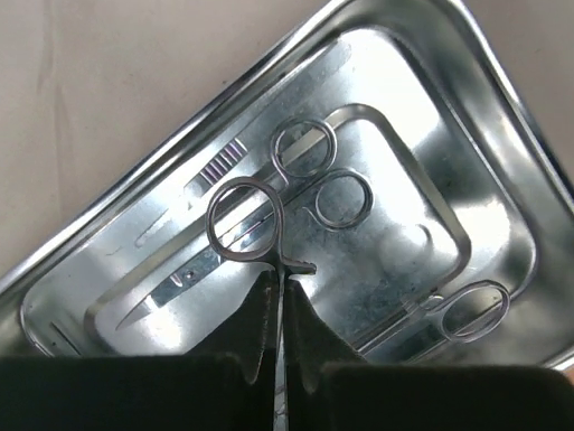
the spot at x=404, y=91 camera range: 18 cm
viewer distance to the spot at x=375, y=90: 18 cm
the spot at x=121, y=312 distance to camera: 21 cm
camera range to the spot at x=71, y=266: 20 cm
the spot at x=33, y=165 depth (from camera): 19 cm
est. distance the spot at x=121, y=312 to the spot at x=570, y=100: 22 cm
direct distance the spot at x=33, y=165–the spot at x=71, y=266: 5 cm
